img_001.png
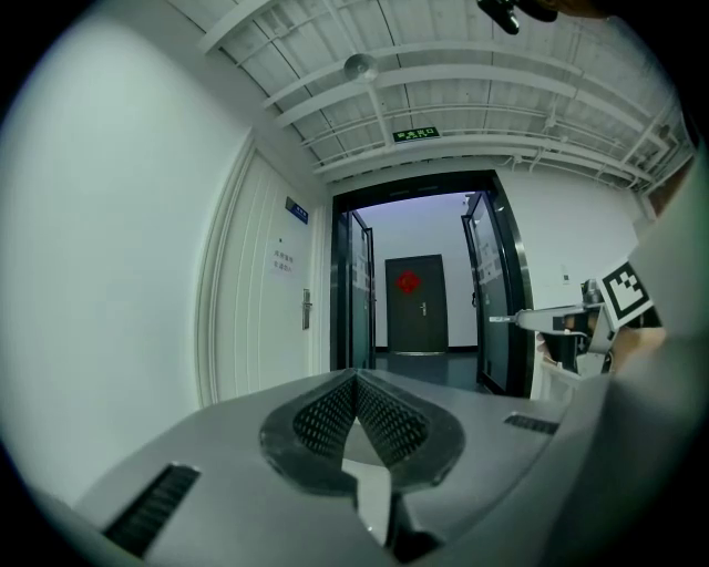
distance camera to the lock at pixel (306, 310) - 1.38 m
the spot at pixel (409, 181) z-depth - 1.71 m
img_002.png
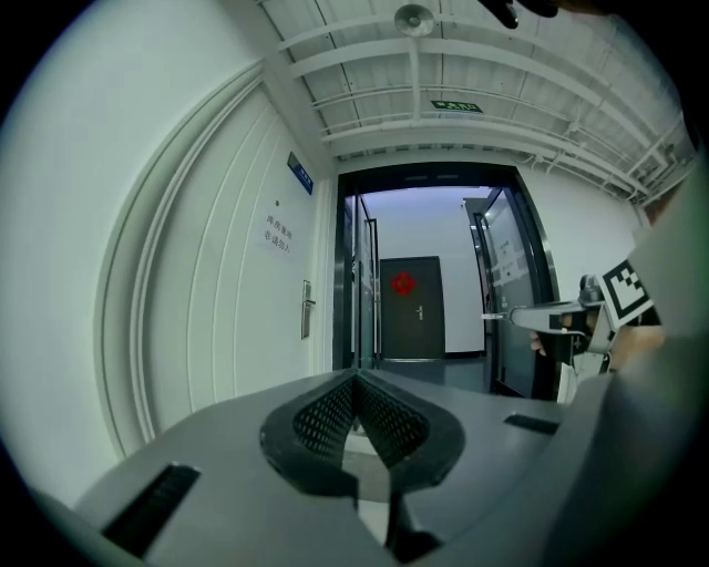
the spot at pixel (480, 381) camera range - 2.01 m
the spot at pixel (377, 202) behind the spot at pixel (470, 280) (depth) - 0.98 m
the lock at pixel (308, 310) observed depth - 0.98 m
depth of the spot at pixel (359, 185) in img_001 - 1.92 m
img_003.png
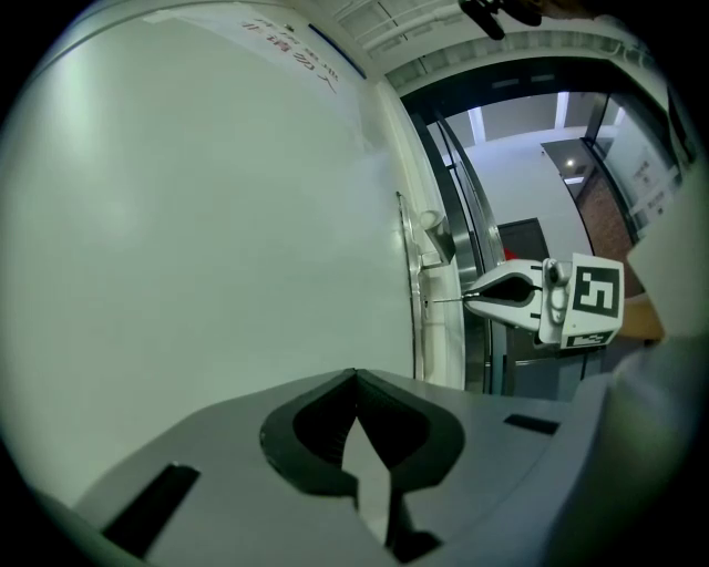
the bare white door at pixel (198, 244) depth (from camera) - 0.06 m
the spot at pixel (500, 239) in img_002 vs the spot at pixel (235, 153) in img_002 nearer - The spot at pixel (235, 153) in img_002
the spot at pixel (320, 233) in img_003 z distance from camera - 0.12 m
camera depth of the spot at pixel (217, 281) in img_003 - 0.06 m
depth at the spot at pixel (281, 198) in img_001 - 1.19 m
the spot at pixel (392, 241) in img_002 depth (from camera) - 4.12 m
